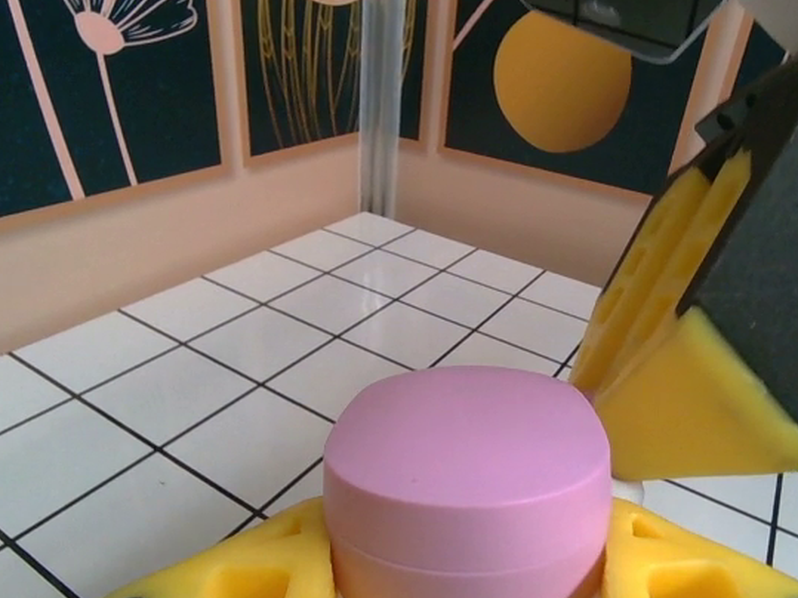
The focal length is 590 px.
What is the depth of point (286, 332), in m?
0.57
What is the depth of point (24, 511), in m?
0.37
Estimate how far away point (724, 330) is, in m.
0.10
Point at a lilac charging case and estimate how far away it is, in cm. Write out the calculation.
Location: (468, 475)
Endpoints: (326, 516), (609, 516)
Span in the image = 609 - 326 = 283 px
Real span ~ 3.5 cm
Distance from the camera = focal length * real span / span in the image = 590 * 3.5 / 283 = 7.3 cm
